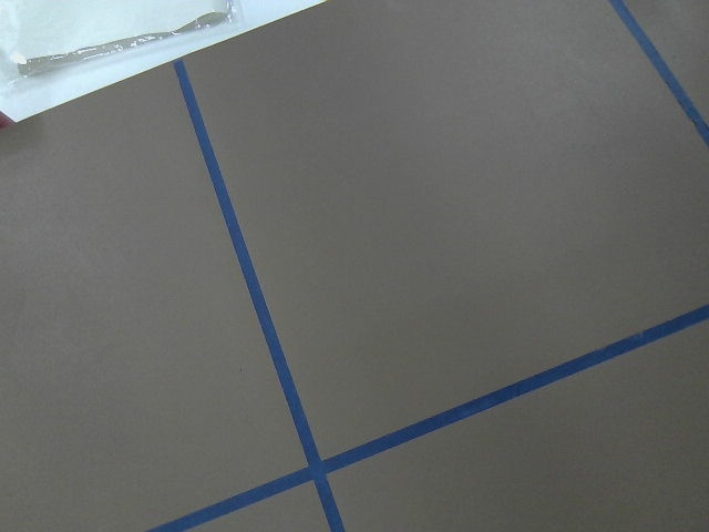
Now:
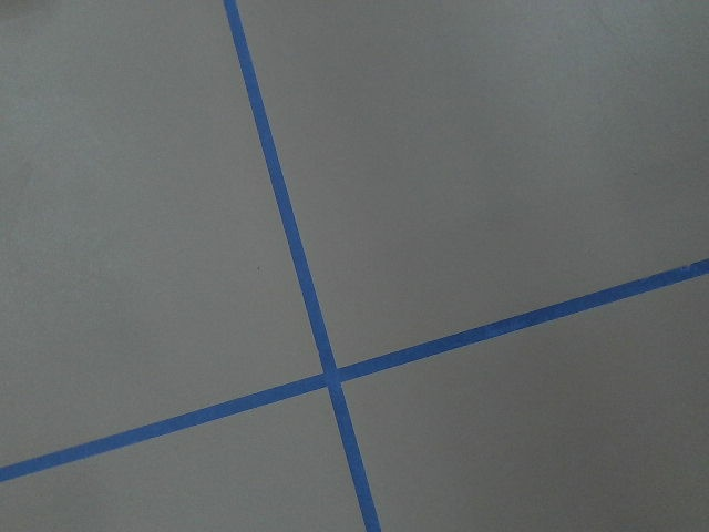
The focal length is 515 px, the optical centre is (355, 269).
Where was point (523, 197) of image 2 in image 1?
[480, 282]
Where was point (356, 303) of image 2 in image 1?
[334, 395]
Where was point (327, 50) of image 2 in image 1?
[290, 163]
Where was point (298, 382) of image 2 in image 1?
[285, 478]
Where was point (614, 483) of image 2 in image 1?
out of view
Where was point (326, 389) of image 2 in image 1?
[312, 482]
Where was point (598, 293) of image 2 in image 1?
[559, 366]
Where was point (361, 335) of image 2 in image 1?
[342, 426]
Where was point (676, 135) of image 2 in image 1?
[612, 213]
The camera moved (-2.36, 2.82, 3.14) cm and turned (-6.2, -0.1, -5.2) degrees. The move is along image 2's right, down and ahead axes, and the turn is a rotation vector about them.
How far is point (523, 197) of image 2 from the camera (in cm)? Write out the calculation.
In image 1: (480, 282)
Lens distortion: small
With the camera's turn undone = (480, 282) rotated by (6.2, 0.1, 5.2) degrees = (482, 238)
Parallax in x = 482 − 523 = -41 px
Pixels from centre = 482 − 355 = 127 px
Depth = (focal length × move right − pixels from centre × move ahead) / parallax = (515 × (-2.36) − 127 × 3.14) / (-41) = (-1215.4 − 398.78) / (-41) = -1614.18 / (-41) = 39.4 cm
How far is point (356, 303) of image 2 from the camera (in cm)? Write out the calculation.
In image 1: (334, 395)
Lens distortion: small
With the camera's turn undone = (334, 395) rotated by (6.2, 0.1, 5.2) degrees = (327, 335)
Parallax in y = 335 − 303 = 32 px
Pixels from centre = 335 − 269 = 66 px
Depth = (focal length × move down − pixels from centre × move ahead) / parallax = (515 × 2.82 − 66 × 3.14) / 32 = (1452.3 − 207.24) / 32 = 1245.06 / 32 = 38.9 cm
